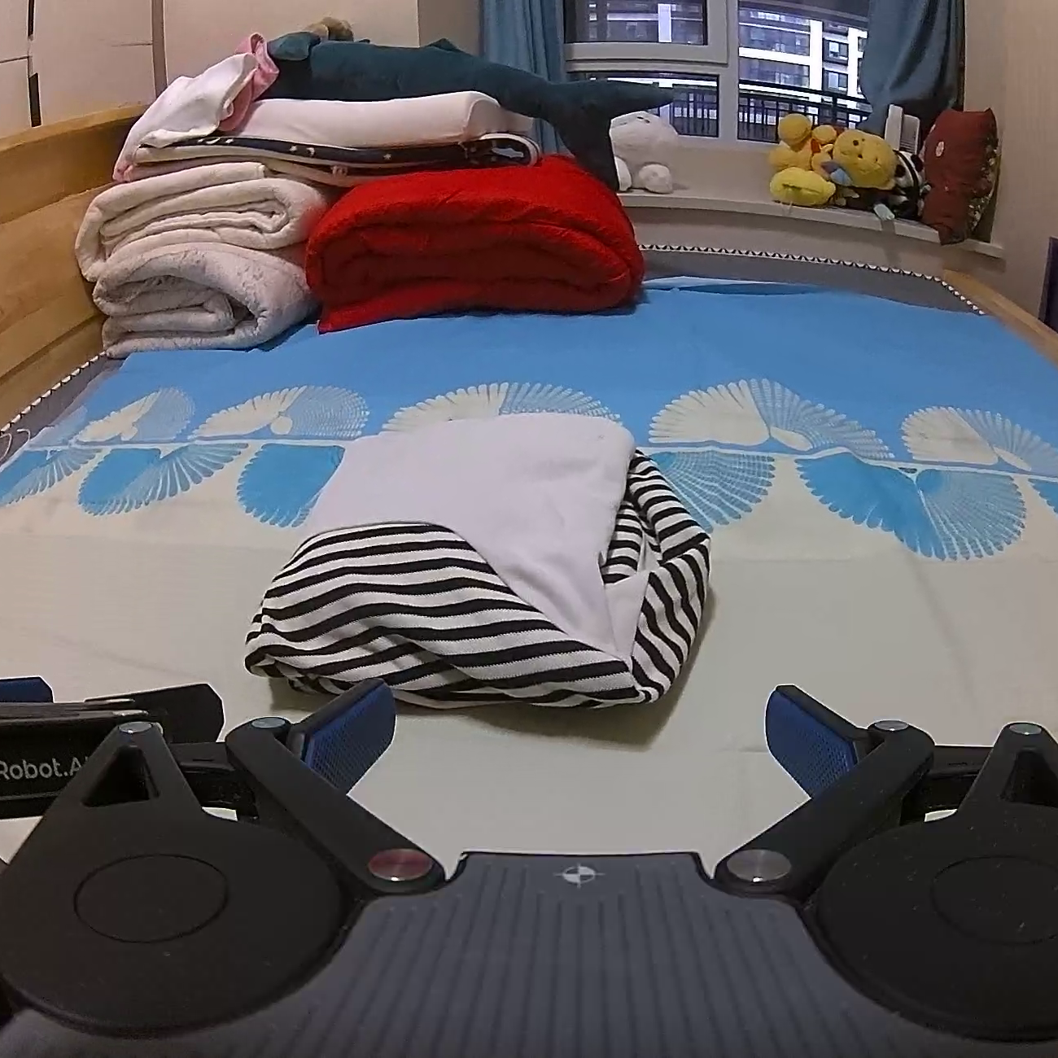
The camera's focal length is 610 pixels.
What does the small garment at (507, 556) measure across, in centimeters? About 30.2 cm
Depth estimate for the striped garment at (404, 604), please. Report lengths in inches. About 14.4 in
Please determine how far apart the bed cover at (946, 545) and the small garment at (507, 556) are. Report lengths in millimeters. About 405 mm
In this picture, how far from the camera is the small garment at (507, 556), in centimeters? About 38.7 cm
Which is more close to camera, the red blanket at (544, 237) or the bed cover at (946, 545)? The bed cover
